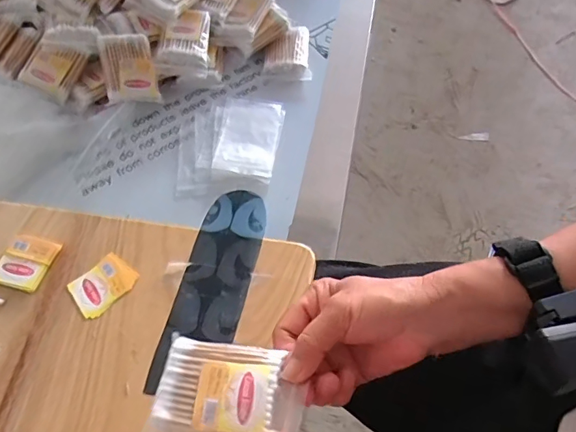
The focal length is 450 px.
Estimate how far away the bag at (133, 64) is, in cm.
53.5
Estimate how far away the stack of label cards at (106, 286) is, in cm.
39.6
